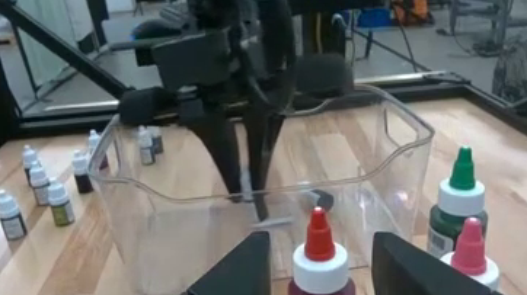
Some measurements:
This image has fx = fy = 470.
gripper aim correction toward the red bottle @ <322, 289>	0.011 meters right, then 0.077 meters down
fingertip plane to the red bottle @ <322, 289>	0.093 meters
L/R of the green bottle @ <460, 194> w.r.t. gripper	right
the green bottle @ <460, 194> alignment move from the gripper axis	0.101 meters right, then 0.060 meters down
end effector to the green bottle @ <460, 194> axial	0.166 meters
